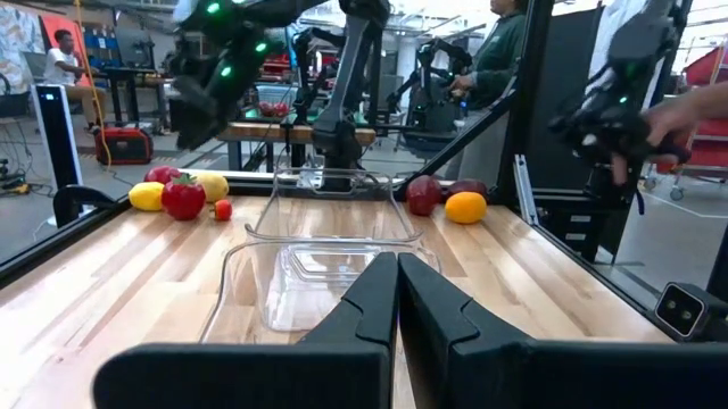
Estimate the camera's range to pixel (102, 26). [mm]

3689 millimeters.

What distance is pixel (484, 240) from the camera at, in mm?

605 millimeters.

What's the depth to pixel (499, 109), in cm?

72.9 centimeters.

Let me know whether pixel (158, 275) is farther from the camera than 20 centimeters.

Yes.

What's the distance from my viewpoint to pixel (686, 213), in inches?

139.4 inches.

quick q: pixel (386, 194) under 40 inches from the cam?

Yes.

